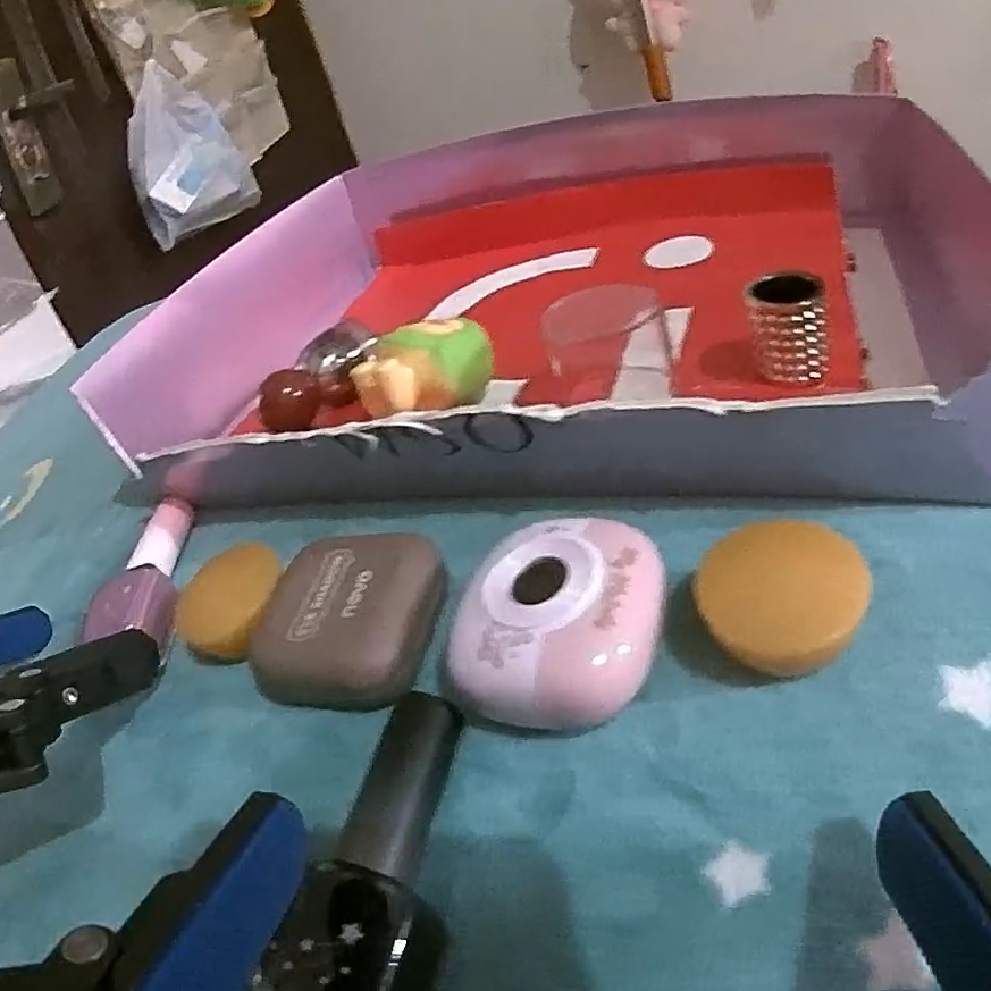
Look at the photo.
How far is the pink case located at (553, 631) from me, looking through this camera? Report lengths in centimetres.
The pink case located at (553, 631) sits about 13.7 centimetres away.
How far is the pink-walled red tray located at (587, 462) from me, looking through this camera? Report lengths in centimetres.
The pink-walled red tray located at (587, 462) sits about 17.7 centimetres away.
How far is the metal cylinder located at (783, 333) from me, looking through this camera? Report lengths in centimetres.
The metal cylinder located at (783, 333) sits about 19.2 centimetres away.
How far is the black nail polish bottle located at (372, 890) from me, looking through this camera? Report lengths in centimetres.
The black nail polish bottle located at (372, 890) sits about 11.2 centimetres away.
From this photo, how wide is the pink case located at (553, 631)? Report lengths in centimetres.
4.4 centimetres wide.
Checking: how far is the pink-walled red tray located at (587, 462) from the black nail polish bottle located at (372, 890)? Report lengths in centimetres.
Approximately 11.5 centimetres.
